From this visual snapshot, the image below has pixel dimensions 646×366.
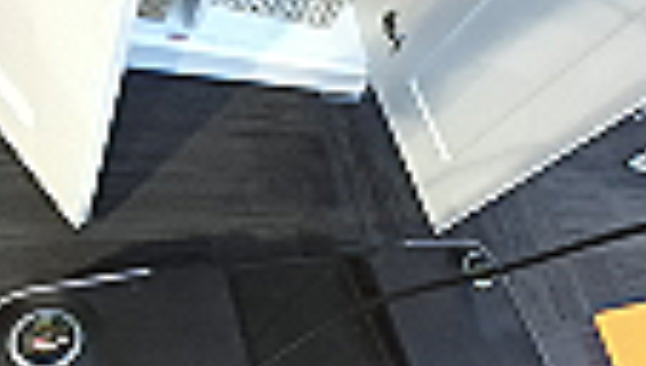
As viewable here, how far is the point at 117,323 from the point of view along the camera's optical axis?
49.0 centimetres

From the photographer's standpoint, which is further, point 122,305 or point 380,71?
point 380,71

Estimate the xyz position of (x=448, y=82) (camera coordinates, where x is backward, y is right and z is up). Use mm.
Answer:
(-957, 235, 186)

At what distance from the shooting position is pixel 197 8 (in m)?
0.898

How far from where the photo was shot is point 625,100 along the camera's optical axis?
694mm

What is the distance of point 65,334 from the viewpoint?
0.450 m

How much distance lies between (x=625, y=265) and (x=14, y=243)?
140.8 centimetres

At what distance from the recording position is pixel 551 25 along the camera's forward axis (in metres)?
0.776

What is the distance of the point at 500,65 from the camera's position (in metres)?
0.861

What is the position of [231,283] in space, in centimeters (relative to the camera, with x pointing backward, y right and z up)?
(-61.6, -10.9, -12.0)

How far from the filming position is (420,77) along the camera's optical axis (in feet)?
3.329

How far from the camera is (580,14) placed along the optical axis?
0.735 metres

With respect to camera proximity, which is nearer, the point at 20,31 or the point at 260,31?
the point at 20,31

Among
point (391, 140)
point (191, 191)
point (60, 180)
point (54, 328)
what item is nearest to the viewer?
point (54, 328)

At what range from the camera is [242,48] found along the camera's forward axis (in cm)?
100.4

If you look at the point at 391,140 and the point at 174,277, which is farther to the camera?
the point at 391,140

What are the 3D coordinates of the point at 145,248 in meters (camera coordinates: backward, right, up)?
(-0.816, -0.275, -0.104)

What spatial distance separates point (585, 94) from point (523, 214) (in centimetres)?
56.5

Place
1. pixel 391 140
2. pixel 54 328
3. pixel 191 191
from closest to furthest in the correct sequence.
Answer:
1. pixel 54 328
2. pixel 191 191
3. pixel 391 140

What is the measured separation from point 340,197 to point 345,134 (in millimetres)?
164

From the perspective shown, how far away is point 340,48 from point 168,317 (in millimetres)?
775

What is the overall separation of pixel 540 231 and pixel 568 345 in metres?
0.286

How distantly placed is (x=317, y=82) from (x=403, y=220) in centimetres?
35.2
